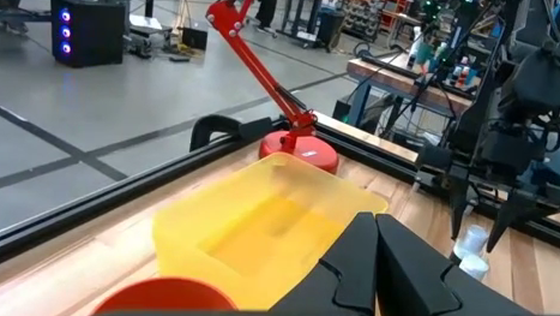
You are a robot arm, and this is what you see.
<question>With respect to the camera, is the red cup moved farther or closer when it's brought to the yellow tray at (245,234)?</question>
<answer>Farther</answer>
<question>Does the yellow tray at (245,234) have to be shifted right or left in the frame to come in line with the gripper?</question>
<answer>Right</answer>
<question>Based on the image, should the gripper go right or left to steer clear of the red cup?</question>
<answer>Right</answer>
